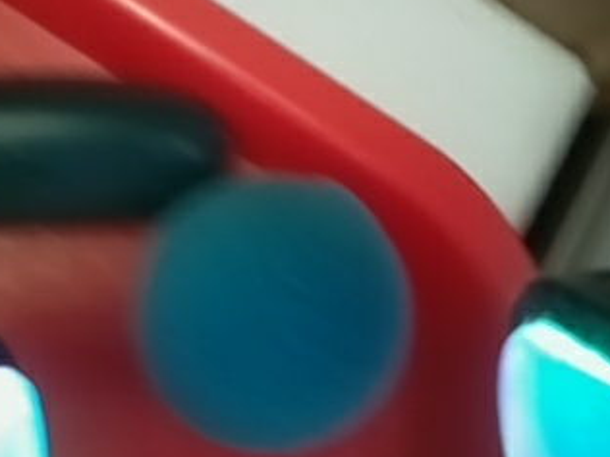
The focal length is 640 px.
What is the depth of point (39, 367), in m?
0.109
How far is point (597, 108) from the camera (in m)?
0.137
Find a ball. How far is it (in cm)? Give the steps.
Pixel: (277, 297)
Edge pixels: (276, 180), (276, 450)
Size in the image = 450 - 180 = 270 px
Real size: about 3.7 cm
Distance = focal length * real size / size in the image = 640 * 3.7 / 270 = 8.8 cm
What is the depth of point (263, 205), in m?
0.092
